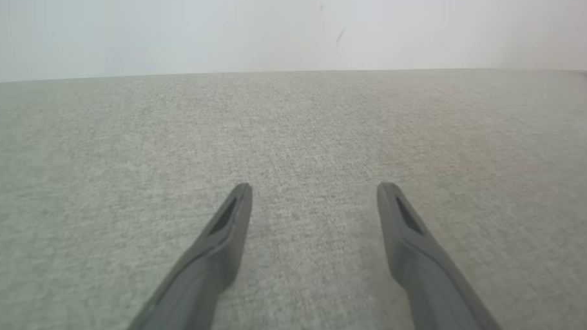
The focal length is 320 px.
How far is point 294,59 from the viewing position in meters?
0.47

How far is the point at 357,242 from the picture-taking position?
0.350ft

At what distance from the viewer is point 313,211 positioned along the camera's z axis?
0.385 feet

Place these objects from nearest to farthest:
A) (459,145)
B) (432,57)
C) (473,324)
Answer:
(473,324), (459,145), (432,57)

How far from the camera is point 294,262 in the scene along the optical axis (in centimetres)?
9.9

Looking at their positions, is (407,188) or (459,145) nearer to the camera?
(407,188)

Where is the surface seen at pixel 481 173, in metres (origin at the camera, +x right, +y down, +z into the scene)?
(0.092, 0.004, 0.147)

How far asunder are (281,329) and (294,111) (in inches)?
5.33

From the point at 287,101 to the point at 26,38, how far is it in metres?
0.37

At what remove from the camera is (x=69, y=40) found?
389 mm

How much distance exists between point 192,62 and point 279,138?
32.8 cm

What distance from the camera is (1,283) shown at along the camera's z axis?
0.292ft

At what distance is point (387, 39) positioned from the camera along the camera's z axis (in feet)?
1.60

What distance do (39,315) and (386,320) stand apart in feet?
0.31

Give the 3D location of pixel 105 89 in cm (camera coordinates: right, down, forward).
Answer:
(-11.8, -4.8, 20.4)

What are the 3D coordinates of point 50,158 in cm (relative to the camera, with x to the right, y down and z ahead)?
(-10.4, -0.3, 13.7)

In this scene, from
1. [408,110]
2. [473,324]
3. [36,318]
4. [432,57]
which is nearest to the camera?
[473,324]

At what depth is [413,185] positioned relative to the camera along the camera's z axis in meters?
0.13

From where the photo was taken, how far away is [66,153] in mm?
141

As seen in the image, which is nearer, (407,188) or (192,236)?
(192,236)

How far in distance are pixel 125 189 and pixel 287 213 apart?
0.06 meters

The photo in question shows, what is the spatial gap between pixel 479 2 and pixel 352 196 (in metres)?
0.53
